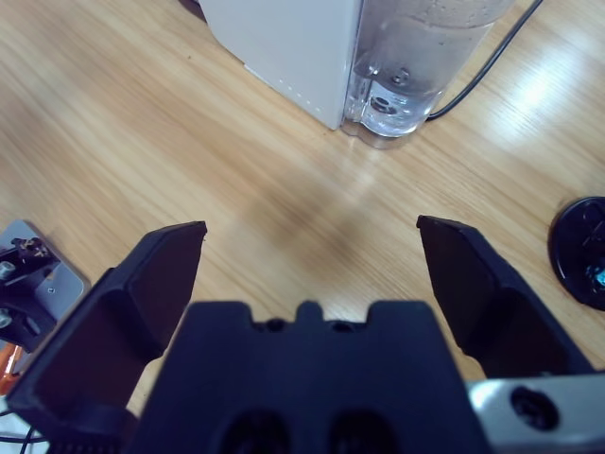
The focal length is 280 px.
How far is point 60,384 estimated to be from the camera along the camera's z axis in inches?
2.21

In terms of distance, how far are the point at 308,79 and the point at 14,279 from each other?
1.028 ft

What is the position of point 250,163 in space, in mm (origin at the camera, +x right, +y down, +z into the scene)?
(-61, -78, 288)

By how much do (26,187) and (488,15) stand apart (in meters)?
0.420

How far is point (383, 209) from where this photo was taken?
27.8 centimetres

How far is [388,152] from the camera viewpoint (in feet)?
0.943

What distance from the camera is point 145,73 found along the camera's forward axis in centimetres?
30.7

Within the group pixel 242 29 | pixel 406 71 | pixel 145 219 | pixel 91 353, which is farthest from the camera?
pixel 145 219

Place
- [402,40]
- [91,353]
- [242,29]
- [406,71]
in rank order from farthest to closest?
[242,29] > [406,71] > [402,40] > [91,353]

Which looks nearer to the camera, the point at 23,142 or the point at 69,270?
the point at 69,270

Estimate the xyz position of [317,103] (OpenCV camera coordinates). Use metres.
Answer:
(0.007, -0.129, 0.266)

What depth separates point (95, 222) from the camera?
28.0 cm

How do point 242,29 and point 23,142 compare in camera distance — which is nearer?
point 242,29

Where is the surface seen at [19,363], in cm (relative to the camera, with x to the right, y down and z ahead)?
(-27.1, 11.6, 25.0)

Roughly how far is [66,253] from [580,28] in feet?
2.028

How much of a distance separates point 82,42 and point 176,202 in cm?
23.5

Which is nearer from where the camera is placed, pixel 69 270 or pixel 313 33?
pixel 313 33

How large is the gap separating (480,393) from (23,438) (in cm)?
39.3

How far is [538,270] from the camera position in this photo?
0.265 metres

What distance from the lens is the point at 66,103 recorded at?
30.3 centimetres

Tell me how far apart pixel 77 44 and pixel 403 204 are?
412 mm

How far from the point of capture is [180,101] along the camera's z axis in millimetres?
301

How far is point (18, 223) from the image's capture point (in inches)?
10.67
